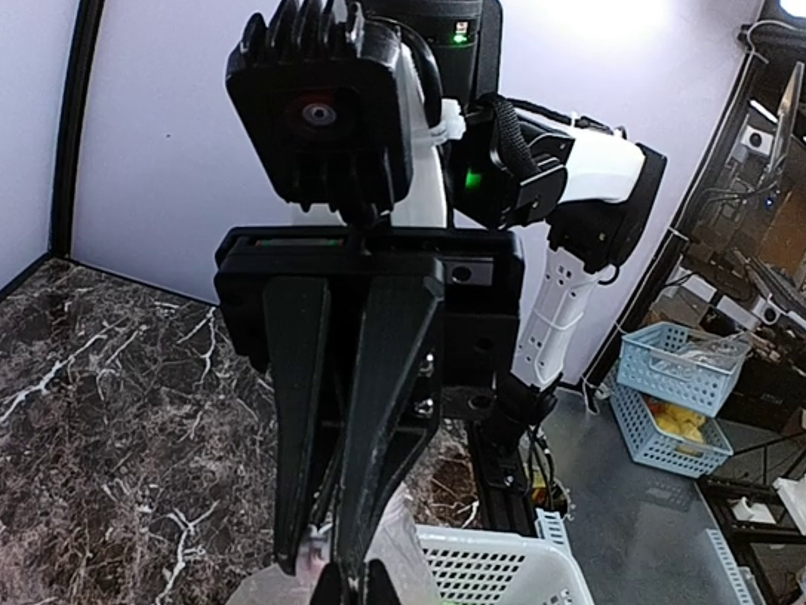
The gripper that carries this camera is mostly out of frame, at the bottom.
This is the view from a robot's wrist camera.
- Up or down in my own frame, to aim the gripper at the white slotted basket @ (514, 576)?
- Down
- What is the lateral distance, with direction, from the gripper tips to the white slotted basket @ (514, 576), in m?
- Right 0.161 metres
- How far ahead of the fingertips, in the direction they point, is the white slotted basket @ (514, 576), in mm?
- About 224 millimetres
